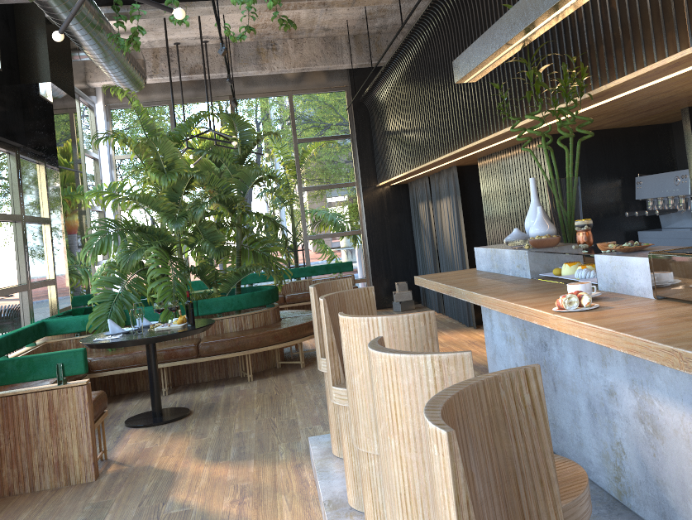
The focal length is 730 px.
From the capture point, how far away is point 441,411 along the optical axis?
4.13 ft

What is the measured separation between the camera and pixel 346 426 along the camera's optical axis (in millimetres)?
3488

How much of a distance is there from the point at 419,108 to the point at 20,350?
16.0ft

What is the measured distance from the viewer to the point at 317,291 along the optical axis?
443cm

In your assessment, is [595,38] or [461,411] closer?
[461,411]

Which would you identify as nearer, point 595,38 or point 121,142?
point 595,38

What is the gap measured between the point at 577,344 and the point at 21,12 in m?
6.87

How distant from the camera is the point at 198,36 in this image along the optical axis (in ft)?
35.1

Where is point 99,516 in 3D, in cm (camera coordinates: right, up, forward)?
(-135, -140, 436)

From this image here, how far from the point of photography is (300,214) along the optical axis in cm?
1233

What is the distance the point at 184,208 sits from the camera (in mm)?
8900

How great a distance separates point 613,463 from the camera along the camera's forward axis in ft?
10.4

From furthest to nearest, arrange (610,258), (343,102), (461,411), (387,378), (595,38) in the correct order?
1. (343,102)
2. (595,38)
3. (610,258)
4. (387,378)
5. (461,411)

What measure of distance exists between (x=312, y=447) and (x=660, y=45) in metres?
3.00

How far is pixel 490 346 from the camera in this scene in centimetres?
480

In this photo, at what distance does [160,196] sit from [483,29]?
4415mm

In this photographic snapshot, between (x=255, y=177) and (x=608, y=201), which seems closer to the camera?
(x=608, y=201)

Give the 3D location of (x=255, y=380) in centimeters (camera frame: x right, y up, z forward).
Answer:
(-90, -120, 765)

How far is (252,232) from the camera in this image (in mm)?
12255

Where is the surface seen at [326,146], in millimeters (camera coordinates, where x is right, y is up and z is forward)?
(-339, 1919, 12331)

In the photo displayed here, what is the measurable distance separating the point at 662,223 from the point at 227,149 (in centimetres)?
776

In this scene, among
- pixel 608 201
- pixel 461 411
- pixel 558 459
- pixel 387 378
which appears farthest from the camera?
pixel 608 201

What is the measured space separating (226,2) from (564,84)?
4.95 metres
